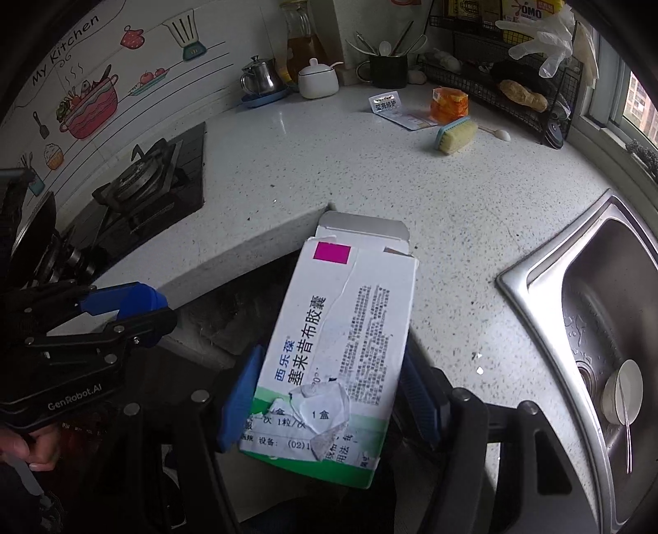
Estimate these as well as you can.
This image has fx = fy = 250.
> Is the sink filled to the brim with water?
No, it isn't.
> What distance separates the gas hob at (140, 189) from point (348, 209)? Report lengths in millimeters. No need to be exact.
Straight line: 406 mm.
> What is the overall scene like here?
This is a kitchen with a pale speckled countertop, a black gas stove on the left and a stainless steel sink on the right. Jars, a kettle and a black wire rack stand towards the back, and the wall has cooking-themed decorations. In the foreground, a black and blue gripper is holding a white and green box.
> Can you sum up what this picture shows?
A gripper holds a white and green medicine box with Chinese writing over a speckled kitchen counter, with a stove on one side and a metal sink on the other.
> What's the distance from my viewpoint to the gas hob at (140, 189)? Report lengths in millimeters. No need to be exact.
352 mm, roughly.
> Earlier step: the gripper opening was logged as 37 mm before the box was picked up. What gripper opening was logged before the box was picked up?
The logged gripper opening was 37 mm.
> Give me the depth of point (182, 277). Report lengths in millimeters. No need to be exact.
Depth: 244 mm.
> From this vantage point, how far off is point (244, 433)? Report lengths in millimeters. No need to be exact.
I'd estimate 82 mm.
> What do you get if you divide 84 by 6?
Dividing 84 by 6 gives 14.
